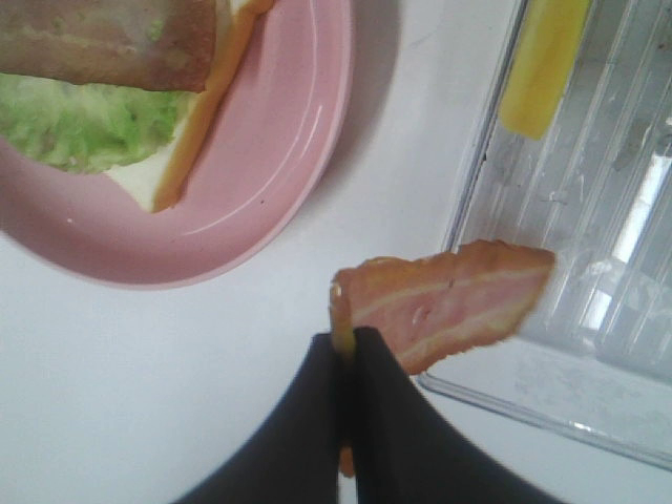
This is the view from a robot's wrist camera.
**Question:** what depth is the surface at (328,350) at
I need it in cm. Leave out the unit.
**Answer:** 10.6

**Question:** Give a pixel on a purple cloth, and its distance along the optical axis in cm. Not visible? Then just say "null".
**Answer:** null

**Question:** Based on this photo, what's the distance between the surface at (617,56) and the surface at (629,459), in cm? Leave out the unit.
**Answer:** 16.9

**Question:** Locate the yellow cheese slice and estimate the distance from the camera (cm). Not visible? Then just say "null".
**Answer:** (542,63), 12.3 centimetres

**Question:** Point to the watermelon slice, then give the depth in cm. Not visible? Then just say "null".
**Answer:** null

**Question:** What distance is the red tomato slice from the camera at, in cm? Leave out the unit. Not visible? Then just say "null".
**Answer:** null

